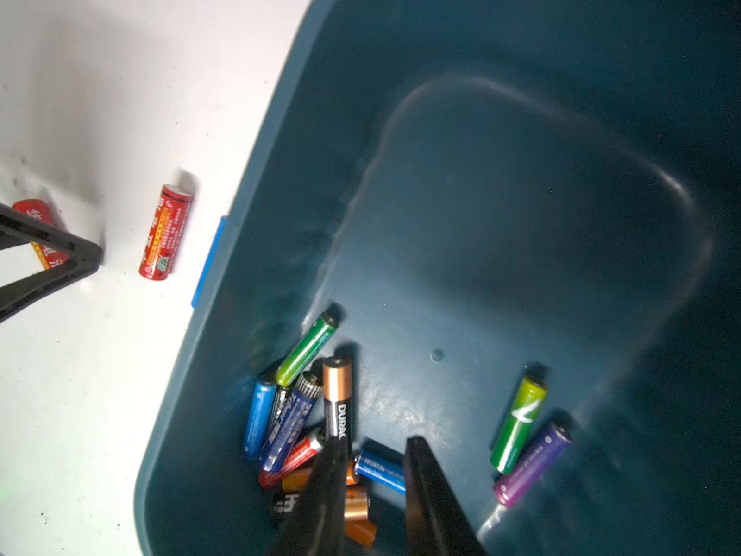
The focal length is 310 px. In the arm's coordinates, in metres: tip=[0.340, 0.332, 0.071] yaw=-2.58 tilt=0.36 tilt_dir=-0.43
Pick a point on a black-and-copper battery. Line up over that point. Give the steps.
Black-and-copper battery: pixel (337, 399)
Spot straight below the gripper: (393, 367)
Gap right in the image ≈ -0.025 m
Gap up in the image ≈ -0.012 m
Image right, in the arm's axes = (cos(yaw), sin(yaw)) = (cos(-2.58), sin(-2.58)) = (-0.846, -0.533)
Image up, in the arm's axes = (-sin(yaw), cos(yaw)) = (0.533, -0.846)
Move = gap right * image right + gap up * image up = -0.025 * (-0.846, -0.533) + (-0.012) * (0.533, -0.846) = (0.015, 0.023) m
New position = tip + move = (0.340, 0.332) + (0.015, 0.023) = (0.355, 0.355) m
Distance to move = sqrt(0.015^2 + 0.023^2) = 0.027 m
Lined up to begin with (within 0.02 m)? 0.027 >= 0.02, so no
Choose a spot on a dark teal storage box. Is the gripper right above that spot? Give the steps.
Dark teal storage box: pixel (287, 144)
Spot straight below the gripper: (393, 367)
Gap right in the image ≈ -0.026 m
Gap up in the image ≈ 0.086 m
Image right, in the arm's axes = (cos(yaw), sin(yaw)) = (cos(-2.58), sin(-2.58)) = (-0.846, -0.533)
Image up, in the arm's axes = (-sin(yaw), cos(yaw)) = (0.533, -0.846)
Move = gap right * image right + gap up * image up = -0.026 * (-0.846, -0.533) + 0.086 * (0.533, -0.846) = (0.068, -0.059) m
New position = tip + move = (0.340, 0.332) + (0.068, -0.059) = (0.408, 0.273) m
Distance to move = sqrt(0.068^2 + (-0.059)^2) = 0.090 m
Lined up (within 0.02 m)? 0.090 >= 0.02, so no
